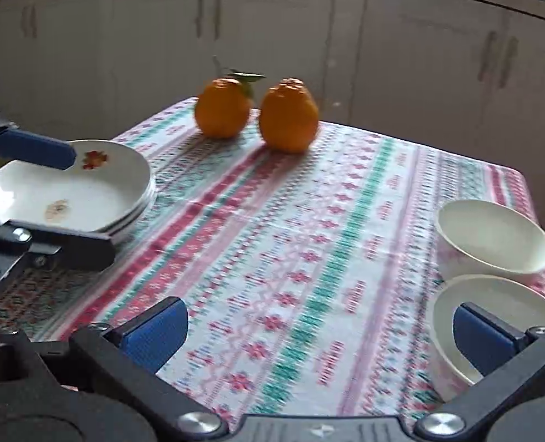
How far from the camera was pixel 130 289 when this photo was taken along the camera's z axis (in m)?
0.316

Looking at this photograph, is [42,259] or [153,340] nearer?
[153,340]

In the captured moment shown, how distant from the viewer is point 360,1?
38.58 inches

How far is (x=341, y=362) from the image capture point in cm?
26.9

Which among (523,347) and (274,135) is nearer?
(523,347)

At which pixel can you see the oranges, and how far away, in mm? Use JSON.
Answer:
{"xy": [289, 118], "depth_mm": 497}

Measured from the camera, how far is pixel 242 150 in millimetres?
535

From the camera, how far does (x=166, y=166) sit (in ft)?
1.596

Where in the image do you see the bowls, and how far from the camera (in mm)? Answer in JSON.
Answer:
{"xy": [495, 238], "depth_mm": 347}

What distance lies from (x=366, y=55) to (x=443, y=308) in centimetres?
96.5

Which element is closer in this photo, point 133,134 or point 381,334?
point 381,334

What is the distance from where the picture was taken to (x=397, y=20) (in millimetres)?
974

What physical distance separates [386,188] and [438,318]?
0.823 ft

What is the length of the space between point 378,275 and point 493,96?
90.8cm

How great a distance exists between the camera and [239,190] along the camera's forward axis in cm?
45.0

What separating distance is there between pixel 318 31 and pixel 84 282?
38.65 inches

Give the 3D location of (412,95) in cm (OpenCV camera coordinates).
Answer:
(38.5, -35.3, 107.0)

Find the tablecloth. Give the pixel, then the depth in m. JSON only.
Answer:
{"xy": [292, 260], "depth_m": 0.359}

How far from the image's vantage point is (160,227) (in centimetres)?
38.5

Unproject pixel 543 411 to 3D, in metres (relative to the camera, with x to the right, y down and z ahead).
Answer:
(0.043, 0.032, 0.052)
